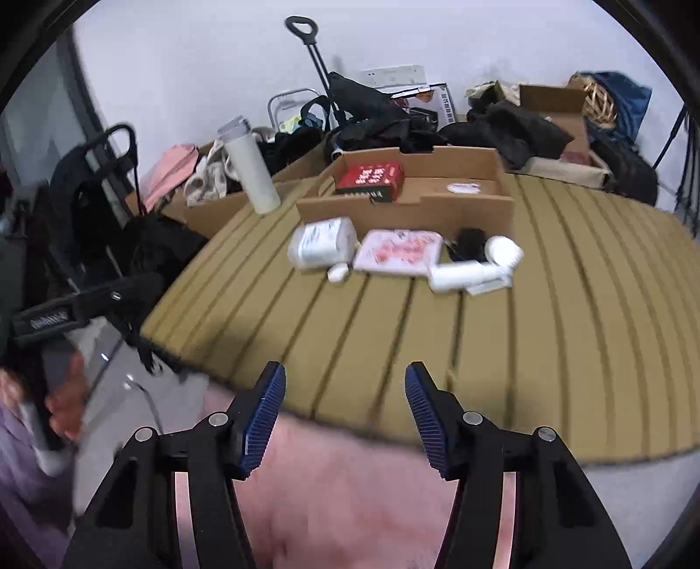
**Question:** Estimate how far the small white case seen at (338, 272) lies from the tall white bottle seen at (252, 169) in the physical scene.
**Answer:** 32.1 cm

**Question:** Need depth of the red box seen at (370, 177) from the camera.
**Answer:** 45.7 cm

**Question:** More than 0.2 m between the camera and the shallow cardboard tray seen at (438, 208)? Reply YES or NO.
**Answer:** YES

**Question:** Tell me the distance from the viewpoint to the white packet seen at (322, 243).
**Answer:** 33.0 cm

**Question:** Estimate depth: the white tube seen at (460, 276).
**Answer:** 26.5 cm

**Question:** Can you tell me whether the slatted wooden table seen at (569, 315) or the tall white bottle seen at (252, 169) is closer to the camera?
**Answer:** the slatted wooden table

